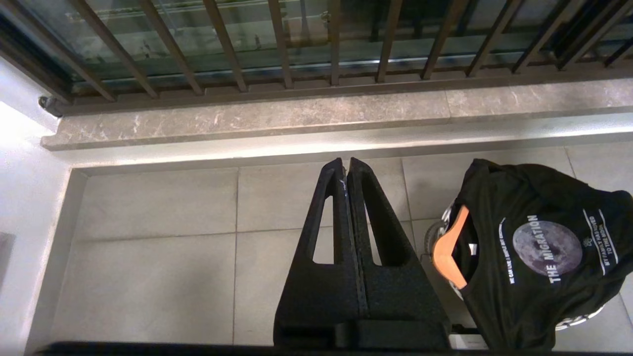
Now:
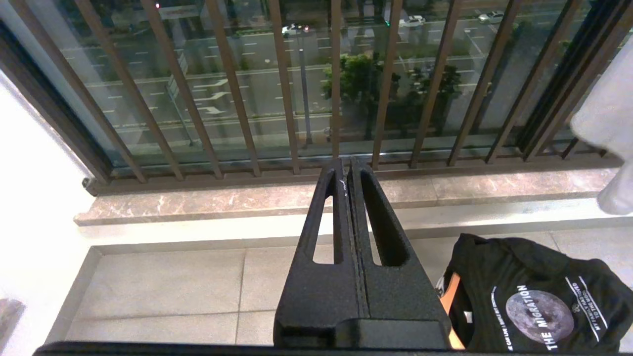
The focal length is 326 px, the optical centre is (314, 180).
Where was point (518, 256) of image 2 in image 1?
[534, 186]
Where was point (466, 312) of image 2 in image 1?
[470, 244]
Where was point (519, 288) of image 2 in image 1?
[529, 217]
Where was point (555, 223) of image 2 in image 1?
[575, 138]
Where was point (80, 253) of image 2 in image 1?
[61, 179]
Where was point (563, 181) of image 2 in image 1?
[598, 93]
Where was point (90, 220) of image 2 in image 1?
[61, 145]
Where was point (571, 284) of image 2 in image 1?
[588, 217]
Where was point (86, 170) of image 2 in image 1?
[40, 87]
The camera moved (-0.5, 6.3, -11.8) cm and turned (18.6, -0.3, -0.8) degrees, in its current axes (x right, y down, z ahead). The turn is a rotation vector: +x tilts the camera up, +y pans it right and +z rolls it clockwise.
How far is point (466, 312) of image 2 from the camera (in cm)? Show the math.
Same point in image 1: (470, 244)
Lens distortion: small
Corrected for the turn = (470, 244) rotated by (-18.6, 0.3, 0.8) degrees = (491, 369)
Shift in y = 369 - 312 = 57 px
Pixels from centre = 369 - 180 = 189 px
Depth = (focal length · move down - pixels from centre · move ahead) / shift = (326 · 6.3 - 189 · (-11.8)) / 57 = (2053.8 - (-2230.2)) / 57 = 4284 / 57 = 75.2 cm
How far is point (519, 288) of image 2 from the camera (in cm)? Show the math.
Same point in image 1: (529, 217)
Lens distortion: small
Corrected for the turn = (529, 217) rotated by (-18.6, 0.3, 0.8) degrees = (552, 336)
Shift in y = 336 - 288 = 48 px
Pixels from centre = 336 - 180 = 156 px
Depth = (focal length · move down - pixels from centre · move ahead) / shift = (326 · 6.3 - 156 · (-11.8)) / 48 = (2053.8 - (-1840.8)) / 48 = 3894.6 / 48 = 81.1 cm
